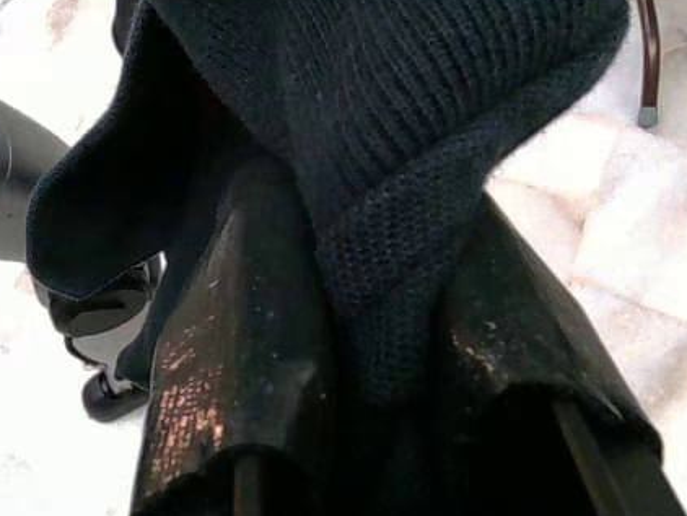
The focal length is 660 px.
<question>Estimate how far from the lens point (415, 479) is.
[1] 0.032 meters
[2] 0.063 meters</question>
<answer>[2] 0.063 meters</answer>
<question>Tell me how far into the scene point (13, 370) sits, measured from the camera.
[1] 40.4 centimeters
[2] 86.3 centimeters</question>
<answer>[2] 86.3 centimeters</answer>
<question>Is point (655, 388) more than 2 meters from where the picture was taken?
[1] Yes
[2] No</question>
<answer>[2] No</answer>
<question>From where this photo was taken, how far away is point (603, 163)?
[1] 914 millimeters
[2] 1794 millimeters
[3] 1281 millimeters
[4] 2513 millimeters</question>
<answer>[1] 914 millimeters</answer>
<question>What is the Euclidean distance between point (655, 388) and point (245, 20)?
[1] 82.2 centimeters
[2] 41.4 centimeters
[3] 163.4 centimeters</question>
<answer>[1] 82.2 centimeters</answer>
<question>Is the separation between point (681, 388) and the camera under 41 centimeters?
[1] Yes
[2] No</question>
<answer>[2] No</answer>
